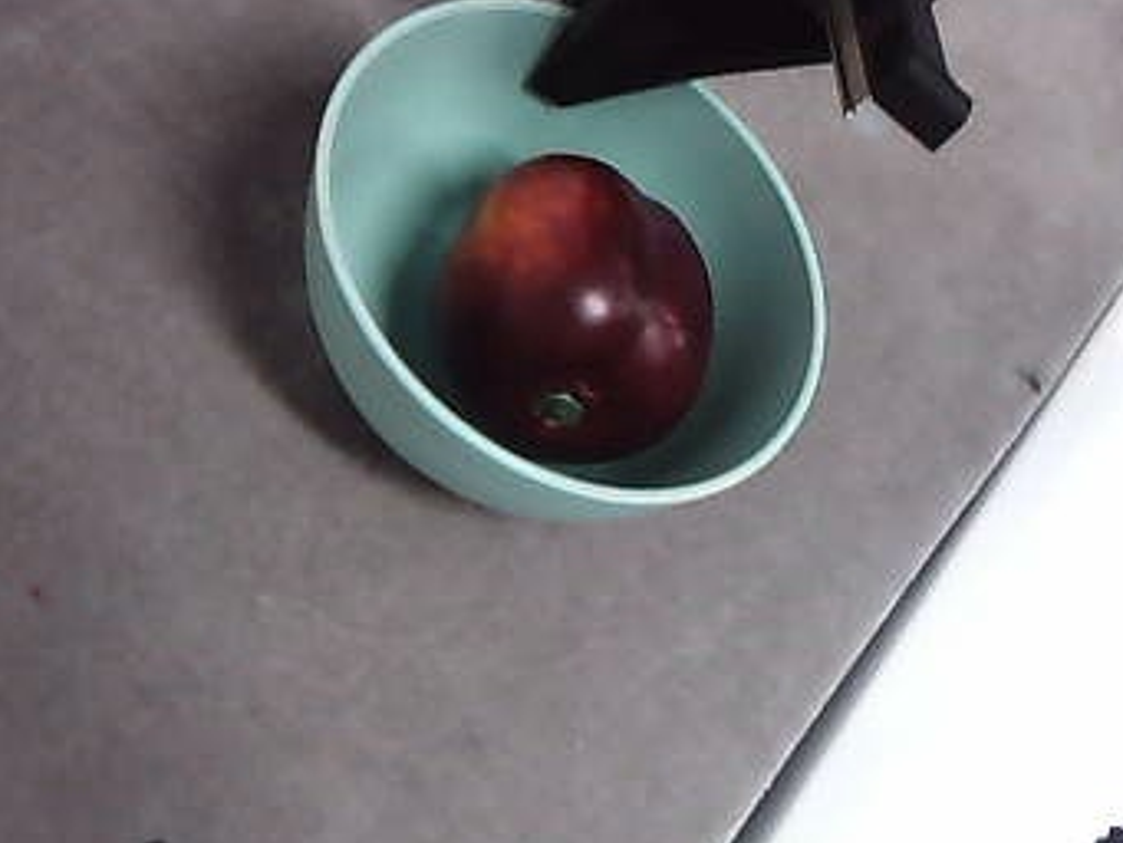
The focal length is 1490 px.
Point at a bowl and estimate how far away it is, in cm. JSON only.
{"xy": [433, 113], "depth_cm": 34.0}
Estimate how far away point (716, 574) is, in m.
0.370
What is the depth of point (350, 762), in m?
0.315
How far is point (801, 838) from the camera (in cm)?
35.6
